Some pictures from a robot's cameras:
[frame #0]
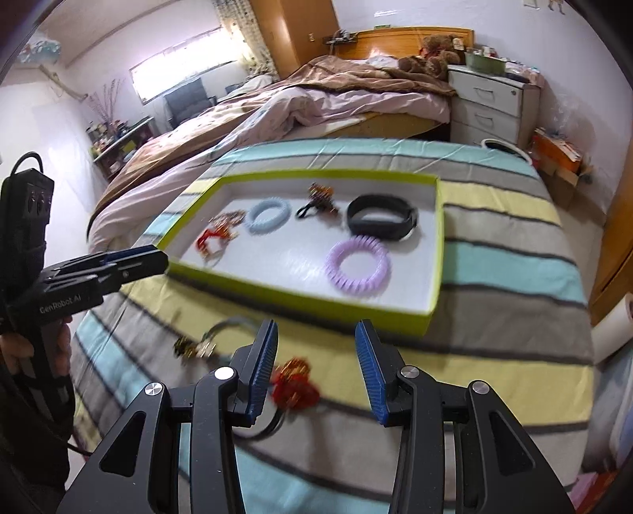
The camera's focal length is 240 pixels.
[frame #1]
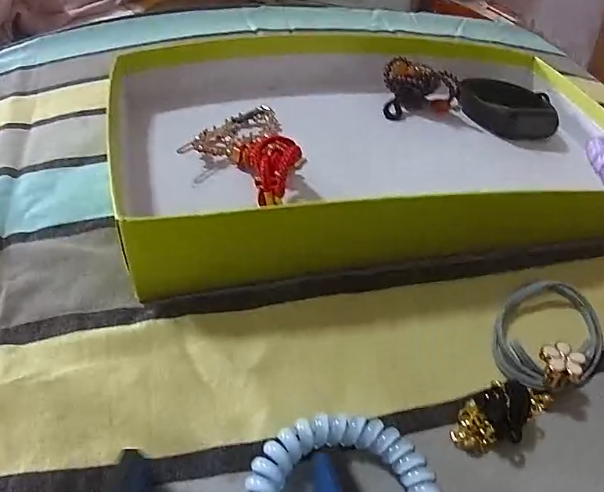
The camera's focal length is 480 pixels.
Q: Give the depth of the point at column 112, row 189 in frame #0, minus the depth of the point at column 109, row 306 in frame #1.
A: 20.2in
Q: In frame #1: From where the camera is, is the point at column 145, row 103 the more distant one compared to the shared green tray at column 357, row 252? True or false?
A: true
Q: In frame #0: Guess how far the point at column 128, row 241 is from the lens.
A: 24.7in
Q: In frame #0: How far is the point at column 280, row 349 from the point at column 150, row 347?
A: 5.5in
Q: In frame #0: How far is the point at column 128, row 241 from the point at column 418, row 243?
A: 32.5in
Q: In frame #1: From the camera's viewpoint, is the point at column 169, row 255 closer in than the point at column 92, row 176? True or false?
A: true
